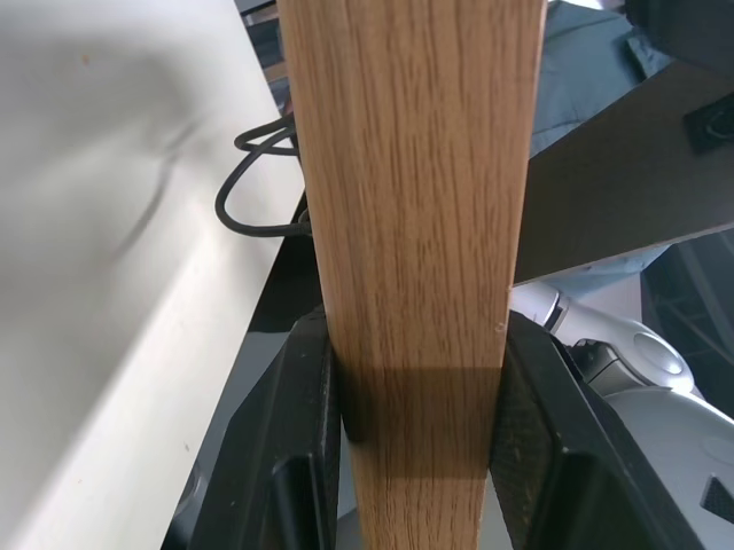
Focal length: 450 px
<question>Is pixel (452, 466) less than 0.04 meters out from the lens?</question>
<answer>nope</answer>
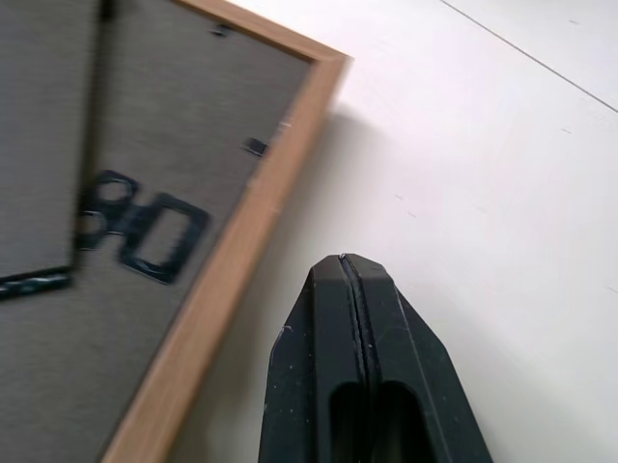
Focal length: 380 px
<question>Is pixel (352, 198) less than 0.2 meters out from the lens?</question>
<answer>yep</answer>
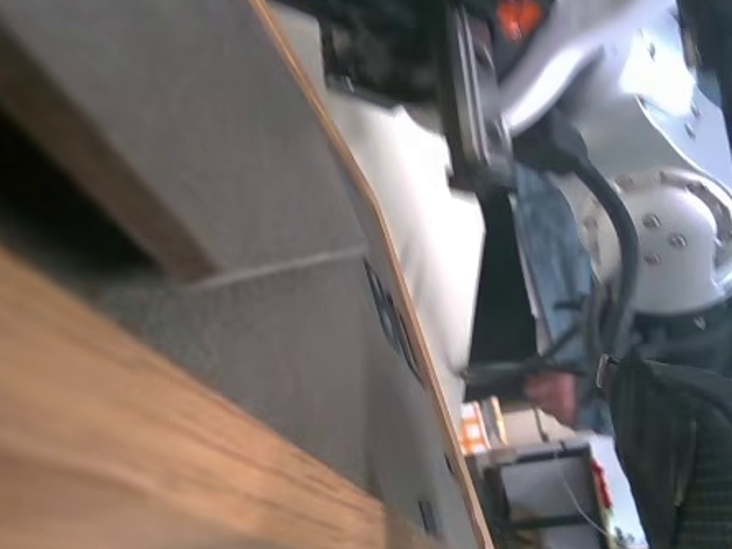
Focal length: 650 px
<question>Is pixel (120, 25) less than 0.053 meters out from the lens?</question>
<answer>nope</answer>
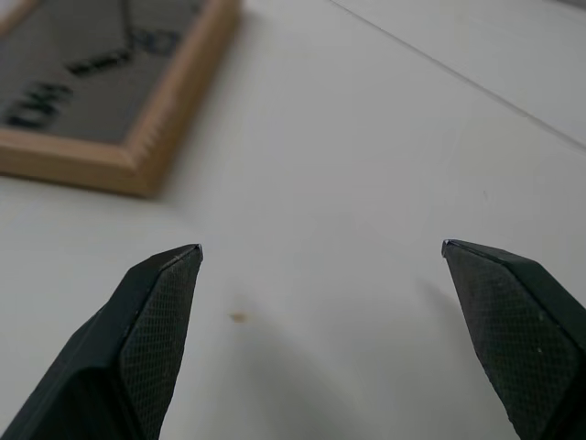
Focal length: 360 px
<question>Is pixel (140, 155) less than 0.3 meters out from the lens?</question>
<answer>yep</answer>
